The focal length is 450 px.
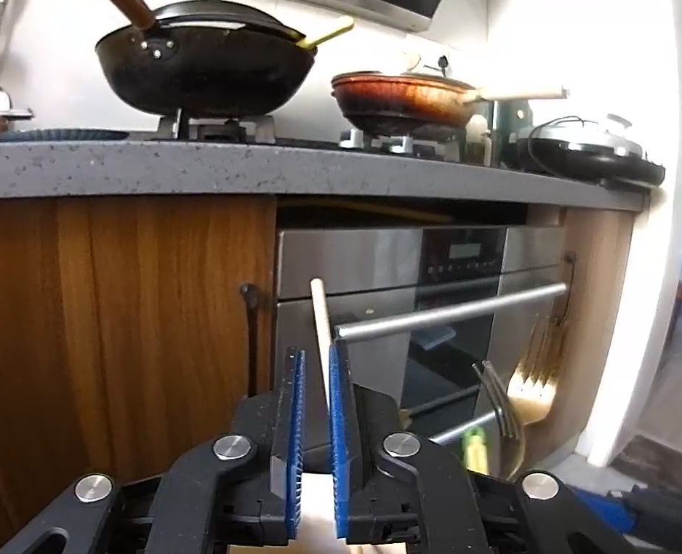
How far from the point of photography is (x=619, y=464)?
111.4cm

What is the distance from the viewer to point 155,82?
52.9 centimetres

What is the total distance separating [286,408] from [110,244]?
0.333 meters

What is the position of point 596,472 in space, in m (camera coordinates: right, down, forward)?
(0.765, 0.593, 1.089)

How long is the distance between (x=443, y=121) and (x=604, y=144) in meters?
0.363

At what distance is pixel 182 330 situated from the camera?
0.422 meters

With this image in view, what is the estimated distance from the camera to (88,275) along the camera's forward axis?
1.169 feet

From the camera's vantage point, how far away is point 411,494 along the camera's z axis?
0.237 feet

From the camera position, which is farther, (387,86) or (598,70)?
(598,70)

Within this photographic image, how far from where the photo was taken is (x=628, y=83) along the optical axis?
0.944 meters

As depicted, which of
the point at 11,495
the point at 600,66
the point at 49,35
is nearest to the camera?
the point at 11,495

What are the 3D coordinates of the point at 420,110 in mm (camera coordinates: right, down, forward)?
(153, -312, 795)

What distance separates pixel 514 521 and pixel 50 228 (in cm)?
39.1

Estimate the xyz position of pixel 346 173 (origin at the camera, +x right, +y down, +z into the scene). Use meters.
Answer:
(0.006, -0.105, 0.449)

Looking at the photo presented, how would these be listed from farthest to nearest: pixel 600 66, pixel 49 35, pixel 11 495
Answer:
pixel 600 66
pixel 49 35
pixel 11 495

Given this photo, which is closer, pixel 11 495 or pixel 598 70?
pixel 11 495

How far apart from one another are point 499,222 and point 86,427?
2.137 feet

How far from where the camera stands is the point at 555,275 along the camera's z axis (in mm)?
802

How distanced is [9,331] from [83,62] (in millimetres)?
678

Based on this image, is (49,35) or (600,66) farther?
(600,66)

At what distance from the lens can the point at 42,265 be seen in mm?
330

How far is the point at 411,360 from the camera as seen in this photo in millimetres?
620

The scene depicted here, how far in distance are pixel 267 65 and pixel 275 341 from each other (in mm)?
381
